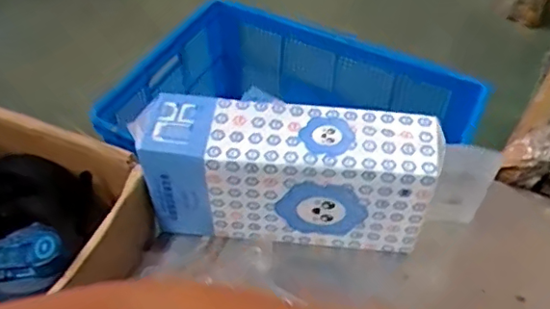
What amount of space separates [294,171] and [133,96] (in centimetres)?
153.6

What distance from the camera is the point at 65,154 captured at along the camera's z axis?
81.5 centimetres

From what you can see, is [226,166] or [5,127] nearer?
[226,166]

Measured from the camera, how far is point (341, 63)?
221.8cm

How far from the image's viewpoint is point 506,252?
82.0 cm

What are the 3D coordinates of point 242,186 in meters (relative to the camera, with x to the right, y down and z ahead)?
(-0.038, 0.037, 0.654)

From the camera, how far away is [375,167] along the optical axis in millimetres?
593

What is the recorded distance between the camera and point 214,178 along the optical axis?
2.114 ft

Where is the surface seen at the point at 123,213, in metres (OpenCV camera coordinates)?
(-0.194, 0.075, 0.729)

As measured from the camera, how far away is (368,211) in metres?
0.653

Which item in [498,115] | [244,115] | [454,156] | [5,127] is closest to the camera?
[454,156]

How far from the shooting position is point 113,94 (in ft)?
6.197

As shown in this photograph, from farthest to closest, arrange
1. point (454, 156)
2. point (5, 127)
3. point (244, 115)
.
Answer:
1. point (5, 127)
2. point (244, 115)
3. point (454, 156)

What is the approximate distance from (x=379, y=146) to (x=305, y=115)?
0.310 ft

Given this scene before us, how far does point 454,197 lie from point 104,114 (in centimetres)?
149.1

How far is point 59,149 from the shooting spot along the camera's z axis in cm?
81.2

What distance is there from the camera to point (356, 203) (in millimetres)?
645

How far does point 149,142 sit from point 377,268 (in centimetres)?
33.2

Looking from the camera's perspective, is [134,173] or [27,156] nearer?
[134,173]

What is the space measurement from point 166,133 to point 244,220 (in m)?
0.149

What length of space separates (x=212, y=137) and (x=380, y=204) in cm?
20.3

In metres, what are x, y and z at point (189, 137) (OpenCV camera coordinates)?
(-0.101, -0.020, 0.665)
